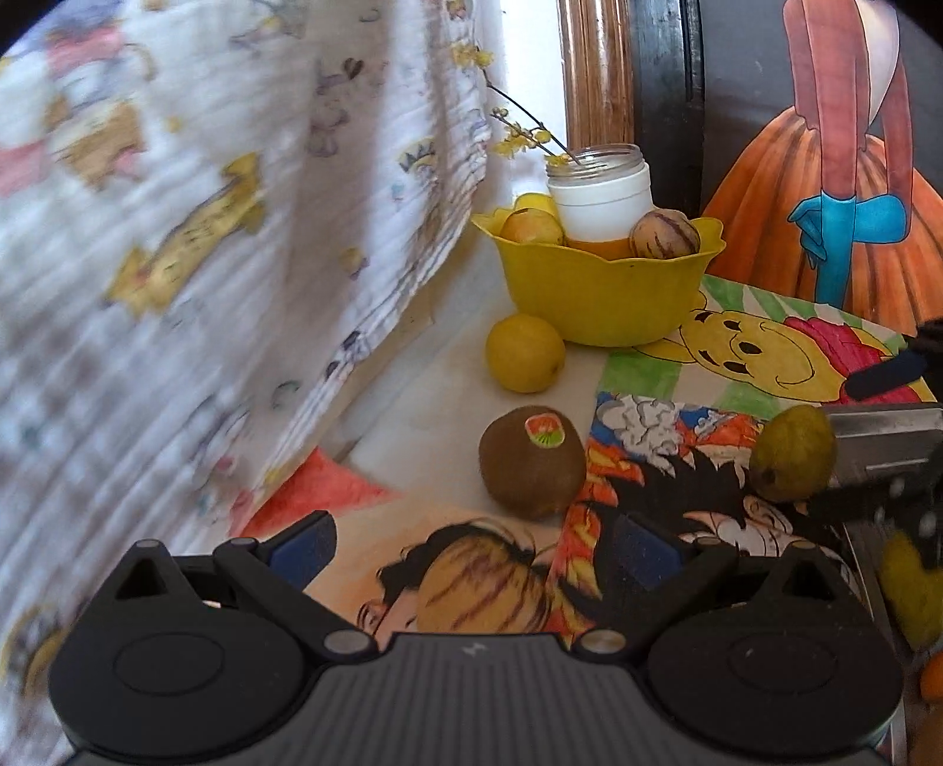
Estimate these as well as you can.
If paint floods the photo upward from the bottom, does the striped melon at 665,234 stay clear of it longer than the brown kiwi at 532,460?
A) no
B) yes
B
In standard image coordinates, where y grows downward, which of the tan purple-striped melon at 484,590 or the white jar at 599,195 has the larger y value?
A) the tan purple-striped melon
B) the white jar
A
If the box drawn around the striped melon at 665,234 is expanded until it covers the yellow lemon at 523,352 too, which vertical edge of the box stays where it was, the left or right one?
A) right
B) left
A
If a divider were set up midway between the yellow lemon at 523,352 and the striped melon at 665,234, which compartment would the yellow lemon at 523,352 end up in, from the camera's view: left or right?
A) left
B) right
A
